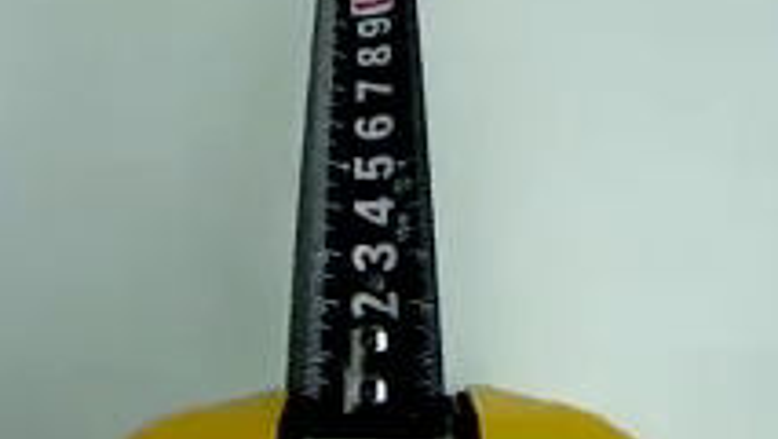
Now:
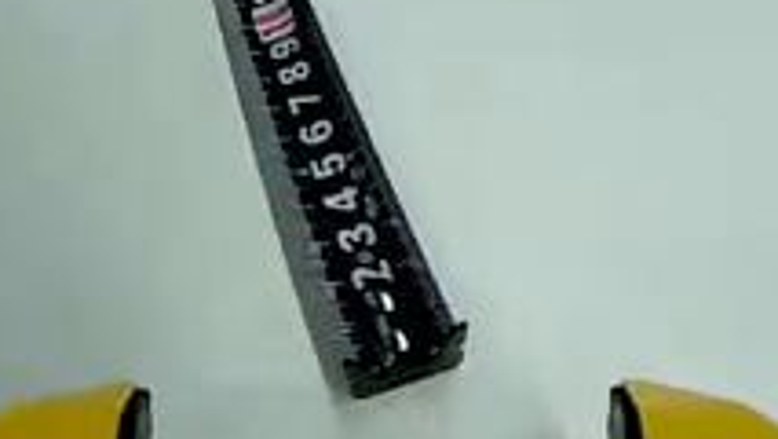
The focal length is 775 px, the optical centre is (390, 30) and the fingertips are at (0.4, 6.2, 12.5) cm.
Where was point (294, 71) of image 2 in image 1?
[375, 54]
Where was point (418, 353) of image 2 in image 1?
[393, 410]
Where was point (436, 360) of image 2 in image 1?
[412, 425]
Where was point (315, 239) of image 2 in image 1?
[328, 246]
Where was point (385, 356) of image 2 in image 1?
[347, 402]
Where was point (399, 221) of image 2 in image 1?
[428, 253]
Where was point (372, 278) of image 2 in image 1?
[373, 309]
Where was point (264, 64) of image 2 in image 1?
[346, 38]
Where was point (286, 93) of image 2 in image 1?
[358, 75]
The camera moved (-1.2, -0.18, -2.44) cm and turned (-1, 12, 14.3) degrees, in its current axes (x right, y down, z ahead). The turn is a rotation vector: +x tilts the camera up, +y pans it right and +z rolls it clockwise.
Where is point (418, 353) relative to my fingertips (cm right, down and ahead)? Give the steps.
In image 1: (393, 410)
Lens distortion: too large to triangulate
Depth by eye ≈ 13.8 cm
Right of the camera ≈ 0.5 cm
Down from the camera ≈ 6.1 cm
Offset = (right, down, depth) − fingertips = (0.5, 6.1, 13.8) − (0.4, 6.2, 12.5) = (0.1, -0.1, 1.3) cm
Is that point where the fingertips would close? maybe
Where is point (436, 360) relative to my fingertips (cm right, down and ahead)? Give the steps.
In image 1: (412, 425)
Lens distortion: too large to triangulate
Depth by eye ≈ 14.1 cm
Right of the camera ≈ 0.9 cm
Down from the camera ≈ 6.4 cm
Offset = (right, down, depth) − fingertips = (0.9, 6.4, 14.1) − (0.4, 6.2, 12.5) = (0.5, 0.2, 1.6) cm
Is that point where the fingertips would close? no
